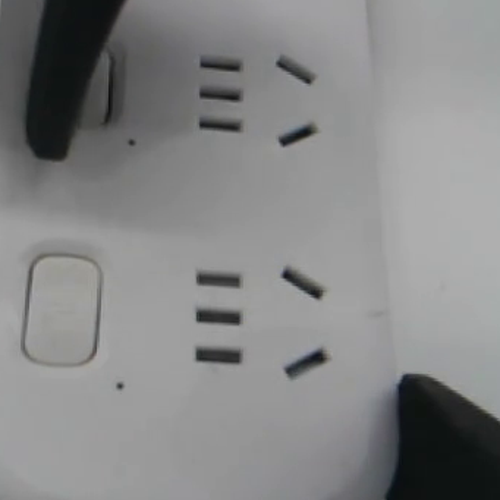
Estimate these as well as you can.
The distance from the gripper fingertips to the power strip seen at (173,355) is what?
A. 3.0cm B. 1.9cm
B
